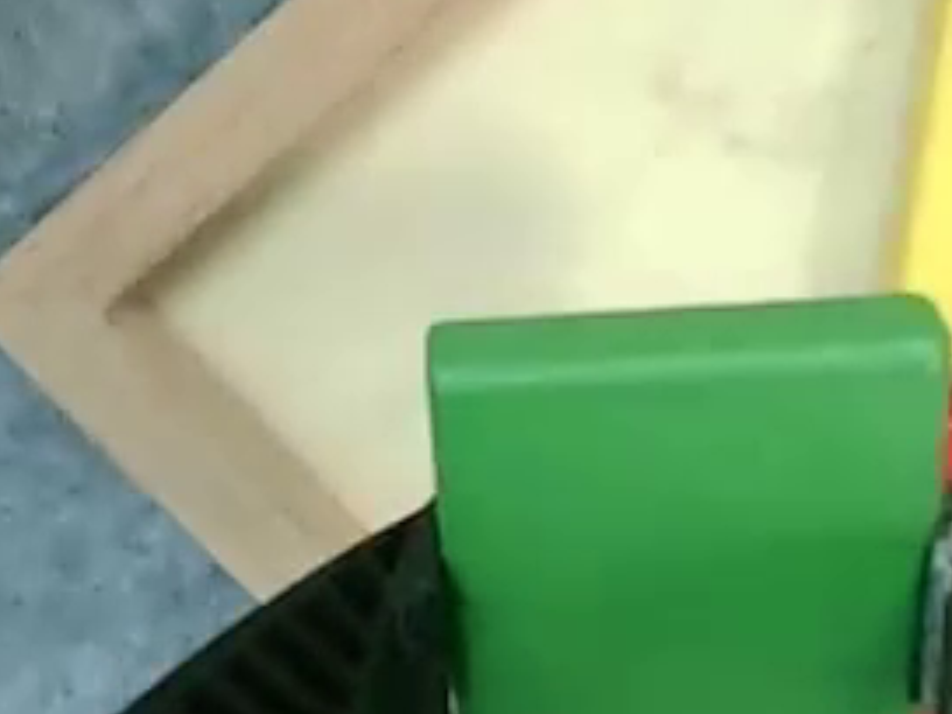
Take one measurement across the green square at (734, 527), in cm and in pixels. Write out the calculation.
True size ≈ 3.7 cm
Edge pixels: (443, 543), (939, 516)
Apparent size = √((939 − 443)² + (543 − 516)²) = 497 px
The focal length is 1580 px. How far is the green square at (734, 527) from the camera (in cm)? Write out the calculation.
Depth = focal length × true size ÷ apparent size = 1580 × 3.7 ÷ 497 = 11.8 cm
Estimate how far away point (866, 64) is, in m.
0.139
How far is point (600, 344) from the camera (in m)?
0.115
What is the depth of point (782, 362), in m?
0.113
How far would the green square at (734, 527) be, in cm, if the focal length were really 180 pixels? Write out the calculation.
Depth = focal length × true size ÷ apparent size = 180 × 3.7 ÷ 497 = 1.3 cm
